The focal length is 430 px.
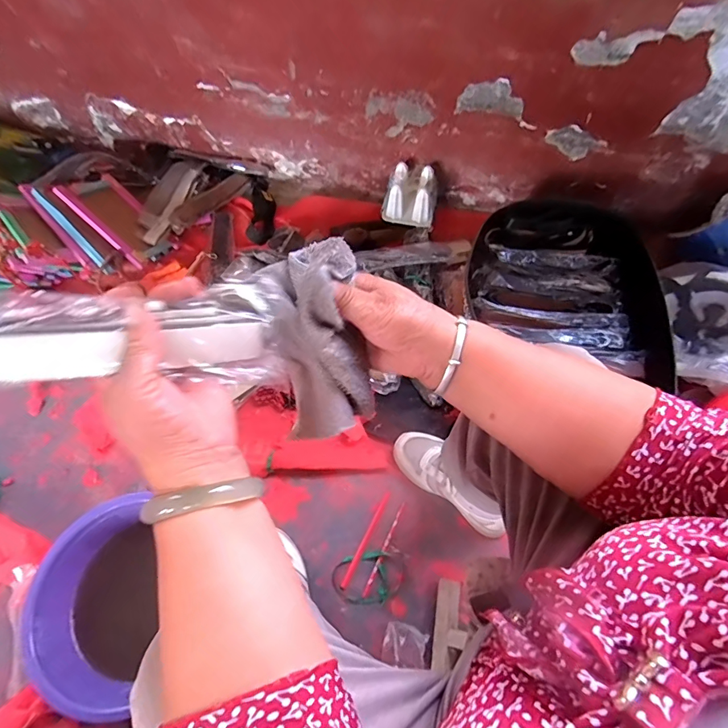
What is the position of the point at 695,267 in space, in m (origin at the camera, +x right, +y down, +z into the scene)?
(0.661, -0.192, 0.861)

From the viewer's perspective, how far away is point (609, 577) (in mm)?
252

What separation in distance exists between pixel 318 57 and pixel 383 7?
0.164 meters

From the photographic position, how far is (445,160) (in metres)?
1.033

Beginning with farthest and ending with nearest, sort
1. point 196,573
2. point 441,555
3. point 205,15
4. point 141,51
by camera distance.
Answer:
point 141,51 → point 205,15 → point 441,555 → point 196,573

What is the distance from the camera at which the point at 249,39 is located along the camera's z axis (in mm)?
886

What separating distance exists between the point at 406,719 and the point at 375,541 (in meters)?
0.437

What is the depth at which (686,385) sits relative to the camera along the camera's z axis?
85.3cm

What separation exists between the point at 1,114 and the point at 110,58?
49.9 centimetres

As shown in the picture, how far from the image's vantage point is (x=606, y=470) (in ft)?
1.026

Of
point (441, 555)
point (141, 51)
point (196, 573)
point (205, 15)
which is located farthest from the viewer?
point (141, 51)

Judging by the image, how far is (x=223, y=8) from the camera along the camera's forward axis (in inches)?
33.32

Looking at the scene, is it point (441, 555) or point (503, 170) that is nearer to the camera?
point (441, 555)

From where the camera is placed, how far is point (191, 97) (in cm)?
103.0

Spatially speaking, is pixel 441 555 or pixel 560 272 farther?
pixel 560 272

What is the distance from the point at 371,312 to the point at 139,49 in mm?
1041

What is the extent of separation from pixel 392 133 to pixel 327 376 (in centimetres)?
87.3

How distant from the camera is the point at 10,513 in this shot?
78.0cm

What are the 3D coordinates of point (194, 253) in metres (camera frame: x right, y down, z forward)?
(-0.429, -0.279, 1.089)

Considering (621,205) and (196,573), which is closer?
(196,573)

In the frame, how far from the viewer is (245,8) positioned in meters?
0.837

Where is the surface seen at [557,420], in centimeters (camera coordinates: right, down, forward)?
(14.4, 4.2, 32.2)

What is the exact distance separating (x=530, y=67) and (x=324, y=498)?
906 mm
